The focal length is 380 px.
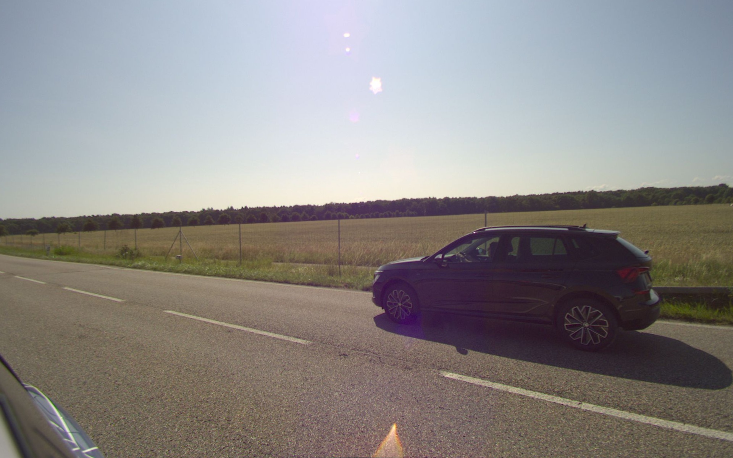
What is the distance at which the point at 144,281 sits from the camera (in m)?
14.9

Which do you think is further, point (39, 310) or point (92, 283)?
point (92, 283)

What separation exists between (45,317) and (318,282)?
685 centimetres

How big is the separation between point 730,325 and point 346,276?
388 inches

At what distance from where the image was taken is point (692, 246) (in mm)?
15482

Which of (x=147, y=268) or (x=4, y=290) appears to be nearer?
(x=4, y=290)

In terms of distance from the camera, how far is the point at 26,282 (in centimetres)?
1589

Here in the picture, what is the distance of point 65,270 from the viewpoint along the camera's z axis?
71.5 ft

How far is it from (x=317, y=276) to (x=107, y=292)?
668 cm

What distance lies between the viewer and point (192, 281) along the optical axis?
14.5 metres

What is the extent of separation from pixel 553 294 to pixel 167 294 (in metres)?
10.3

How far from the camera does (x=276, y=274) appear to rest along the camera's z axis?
1477 centimetres

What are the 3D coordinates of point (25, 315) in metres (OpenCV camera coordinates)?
(-7.61, 1.93, 8.64)

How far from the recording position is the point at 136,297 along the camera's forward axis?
35.4 ft

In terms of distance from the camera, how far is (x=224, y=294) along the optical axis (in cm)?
1082

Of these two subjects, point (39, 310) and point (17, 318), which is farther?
point (39, 310)

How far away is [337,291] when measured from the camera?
1032cm

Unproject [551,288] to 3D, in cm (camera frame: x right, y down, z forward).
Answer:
(244, 76, 488)

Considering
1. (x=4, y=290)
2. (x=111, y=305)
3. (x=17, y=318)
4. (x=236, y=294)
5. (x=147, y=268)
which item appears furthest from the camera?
(x=147, y=268)

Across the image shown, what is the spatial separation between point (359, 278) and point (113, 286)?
8.72 metres

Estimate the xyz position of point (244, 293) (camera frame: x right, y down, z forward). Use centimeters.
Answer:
(-334, 185, 1099)

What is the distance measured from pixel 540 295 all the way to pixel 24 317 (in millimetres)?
10261

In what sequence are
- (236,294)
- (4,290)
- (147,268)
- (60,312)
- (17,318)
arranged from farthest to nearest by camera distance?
(147,268)
(4,290)
(236,294)
(60,312)
(17,318)
